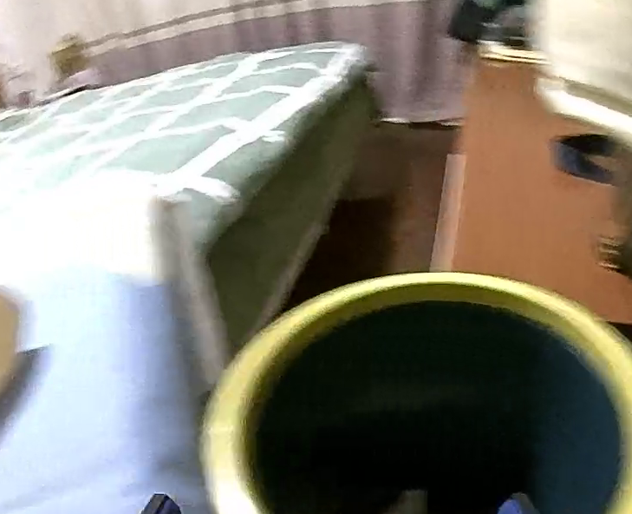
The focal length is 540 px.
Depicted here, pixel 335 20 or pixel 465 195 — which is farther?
pixel 335 20

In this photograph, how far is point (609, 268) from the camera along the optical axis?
0.54 meters

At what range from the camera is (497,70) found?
1.41 metres

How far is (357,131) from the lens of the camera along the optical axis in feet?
6.06

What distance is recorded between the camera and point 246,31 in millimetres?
2800

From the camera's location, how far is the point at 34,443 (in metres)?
0.21

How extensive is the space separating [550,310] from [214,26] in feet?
9.74

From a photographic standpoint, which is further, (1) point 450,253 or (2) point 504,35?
(2) point 504,35

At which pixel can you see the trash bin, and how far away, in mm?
(436, 448), 387 mm

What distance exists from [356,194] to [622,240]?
1.84 m

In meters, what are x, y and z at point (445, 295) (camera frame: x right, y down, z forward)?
(0.084, 0.024, 0.341)

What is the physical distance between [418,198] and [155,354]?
2.04m

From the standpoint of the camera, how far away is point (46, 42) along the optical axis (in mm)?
3031

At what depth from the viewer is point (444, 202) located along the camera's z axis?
2.14 m

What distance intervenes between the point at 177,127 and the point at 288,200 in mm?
352

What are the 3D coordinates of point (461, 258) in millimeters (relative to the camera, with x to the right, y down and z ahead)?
(166, -2, 599)

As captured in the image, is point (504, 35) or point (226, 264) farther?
point (504, 35)

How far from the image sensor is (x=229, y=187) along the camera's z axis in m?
0.97
